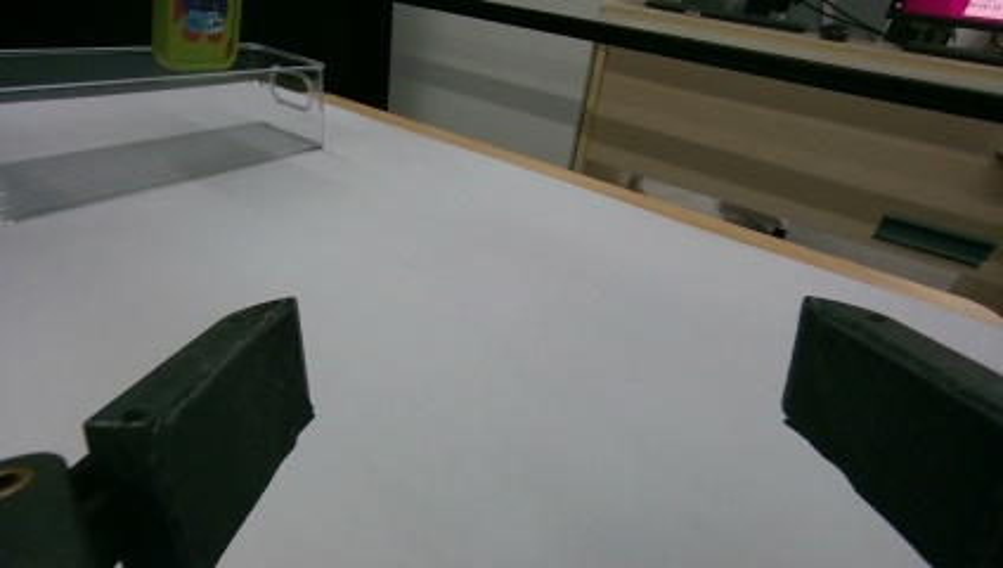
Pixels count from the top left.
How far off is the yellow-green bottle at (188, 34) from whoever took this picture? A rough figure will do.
Roughly 38 centimetres.
